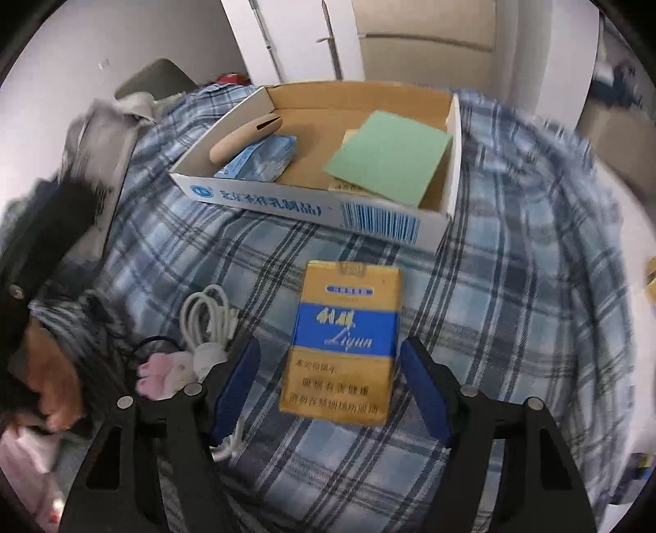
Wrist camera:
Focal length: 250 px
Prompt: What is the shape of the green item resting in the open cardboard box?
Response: It is flat and roughly square.

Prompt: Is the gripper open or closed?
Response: Open.

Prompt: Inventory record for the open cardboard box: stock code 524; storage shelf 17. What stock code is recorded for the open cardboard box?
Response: The recorded stock code for the open cardboard box is 524.

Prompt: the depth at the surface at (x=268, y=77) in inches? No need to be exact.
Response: 52 inches

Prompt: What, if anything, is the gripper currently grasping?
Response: Nothing.

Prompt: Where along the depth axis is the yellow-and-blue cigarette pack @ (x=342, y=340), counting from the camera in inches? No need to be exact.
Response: 5 inches

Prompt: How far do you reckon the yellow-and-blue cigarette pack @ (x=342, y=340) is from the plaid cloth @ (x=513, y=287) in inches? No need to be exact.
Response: 5 inches

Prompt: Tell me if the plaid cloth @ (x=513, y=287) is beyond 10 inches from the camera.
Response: no

